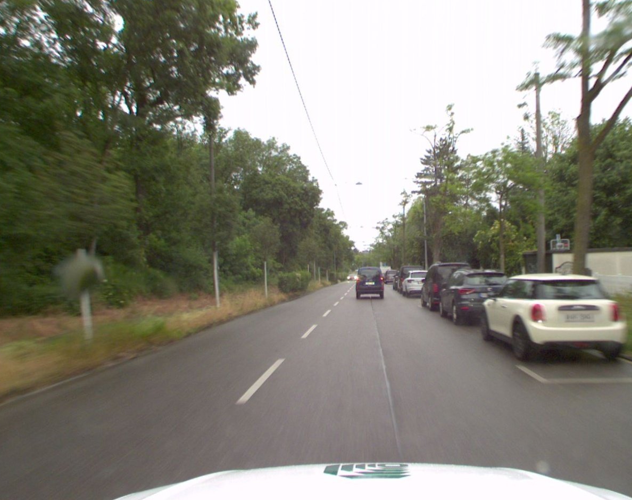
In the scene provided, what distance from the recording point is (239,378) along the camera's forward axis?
24.8ft

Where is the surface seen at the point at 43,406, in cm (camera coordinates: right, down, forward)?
(-338, 196, 677)

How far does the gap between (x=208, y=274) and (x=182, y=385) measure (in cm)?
3445

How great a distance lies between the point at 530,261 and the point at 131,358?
71.5 feet

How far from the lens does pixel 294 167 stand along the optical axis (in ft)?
251

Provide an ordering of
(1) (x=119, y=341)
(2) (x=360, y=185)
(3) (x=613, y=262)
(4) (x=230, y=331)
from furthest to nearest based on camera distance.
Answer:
(2) (x=360, y=185), (3) (x=613, y=262), (4) (x=230, y=331), (1) (x=119, y=341)

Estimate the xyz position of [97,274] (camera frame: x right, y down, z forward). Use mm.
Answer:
(-9559, 1111, 23879)

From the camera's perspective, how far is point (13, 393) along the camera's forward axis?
299 inches

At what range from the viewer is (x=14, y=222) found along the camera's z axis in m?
16.8

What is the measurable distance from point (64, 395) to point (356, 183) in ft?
90.4

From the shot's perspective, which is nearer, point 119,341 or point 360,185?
point 119,341

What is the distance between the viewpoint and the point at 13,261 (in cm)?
1745

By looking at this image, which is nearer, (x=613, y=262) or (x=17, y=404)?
(x=17, y=404)

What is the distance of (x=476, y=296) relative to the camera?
1346 centimetres

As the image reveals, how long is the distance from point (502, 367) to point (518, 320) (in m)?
0.93

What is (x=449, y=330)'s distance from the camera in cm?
1257

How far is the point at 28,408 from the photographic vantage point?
672cm

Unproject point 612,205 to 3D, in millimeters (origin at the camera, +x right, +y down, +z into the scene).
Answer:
(19895, -2906, 32834)

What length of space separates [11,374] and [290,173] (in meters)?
66.6

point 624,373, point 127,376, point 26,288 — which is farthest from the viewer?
point 26,288

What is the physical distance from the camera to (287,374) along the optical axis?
25.1 ft

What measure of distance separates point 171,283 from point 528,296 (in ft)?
79.1
